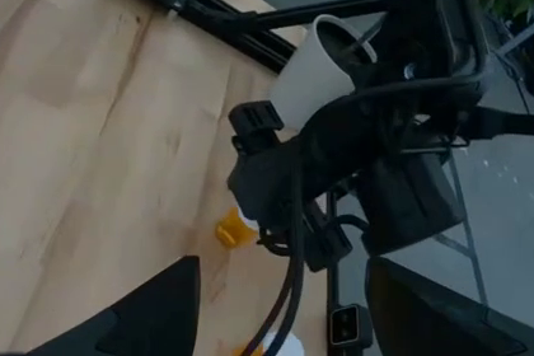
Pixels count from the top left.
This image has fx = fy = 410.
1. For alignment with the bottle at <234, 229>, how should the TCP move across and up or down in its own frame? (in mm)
You'd move 30 mm to the left and 136 mm down.
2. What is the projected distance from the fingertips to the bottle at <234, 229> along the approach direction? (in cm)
The bottle at <234, 229>: 35.1 cm.
